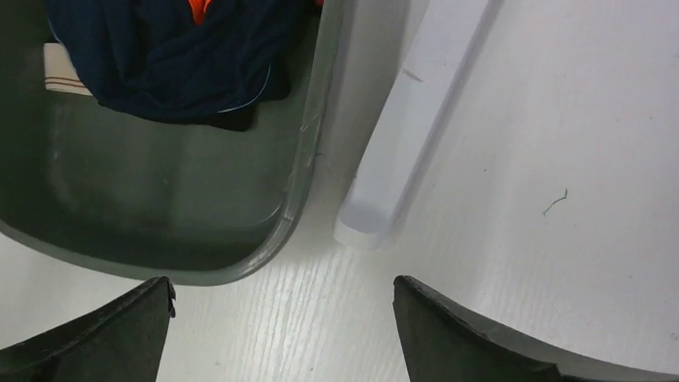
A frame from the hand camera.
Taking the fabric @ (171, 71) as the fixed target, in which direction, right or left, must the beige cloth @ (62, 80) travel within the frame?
right
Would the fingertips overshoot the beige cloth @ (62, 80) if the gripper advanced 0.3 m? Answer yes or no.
yes
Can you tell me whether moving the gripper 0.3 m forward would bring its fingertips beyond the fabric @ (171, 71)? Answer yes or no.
yes
